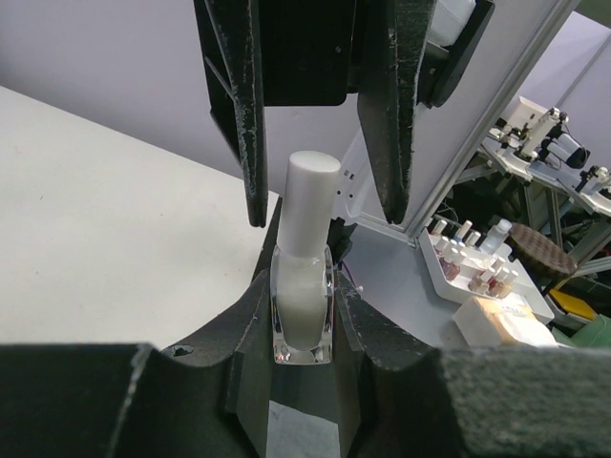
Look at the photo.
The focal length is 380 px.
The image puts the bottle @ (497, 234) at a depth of 89 centimeters.
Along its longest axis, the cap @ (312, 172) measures 3 centimeters.
